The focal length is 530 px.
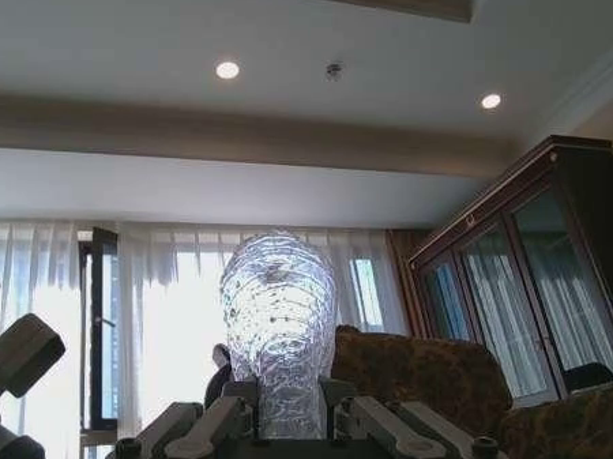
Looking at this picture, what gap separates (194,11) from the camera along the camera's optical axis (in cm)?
245.1

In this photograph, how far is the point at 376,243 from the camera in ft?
14.720

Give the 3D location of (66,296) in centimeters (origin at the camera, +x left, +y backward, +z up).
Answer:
(161.3, -342.7, -44.6)

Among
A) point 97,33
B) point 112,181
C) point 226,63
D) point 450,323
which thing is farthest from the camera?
point 450,323

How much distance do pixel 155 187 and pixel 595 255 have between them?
8.121 ft

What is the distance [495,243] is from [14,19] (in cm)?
289.0

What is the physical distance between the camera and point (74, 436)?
3077 millimetres

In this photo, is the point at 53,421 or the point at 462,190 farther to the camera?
the point at 462,190

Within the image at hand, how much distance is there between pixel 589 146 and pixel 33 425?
11.771 ft

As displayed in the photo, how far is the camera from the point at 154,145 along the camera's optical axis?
9.877 feet

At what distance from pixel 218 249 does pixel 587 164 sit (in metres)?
2.400

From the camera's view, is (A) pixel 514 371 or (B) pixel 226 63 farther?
(A) pixel 514 371

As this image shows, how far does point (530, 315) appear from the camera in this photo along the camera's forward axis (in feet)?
10.165

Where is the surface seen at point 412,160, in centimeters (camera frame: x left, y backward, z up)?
(-68.6, -363.0, 45.2)

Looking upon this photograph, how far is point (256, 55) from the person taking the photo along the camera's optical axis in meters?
2.758

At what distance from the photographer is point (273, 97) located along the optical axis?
10.084 feet

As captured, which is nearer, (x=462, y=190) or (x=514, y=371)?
(x=514, y=371)

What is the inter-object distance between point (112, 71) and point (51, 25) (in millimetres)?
376

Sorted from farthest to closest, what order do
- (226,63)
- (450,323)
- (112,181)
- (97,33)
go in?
(450,323)
(112,181)
(226,63)
(97,33)

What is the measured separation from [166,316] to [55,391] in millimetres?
858

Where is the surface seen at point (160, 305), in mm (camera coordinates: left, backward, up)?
(1018, -3606, -530)

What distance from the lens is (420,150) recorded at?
368.6 centimetres

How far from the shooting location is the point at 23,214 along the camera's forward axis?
3423mm
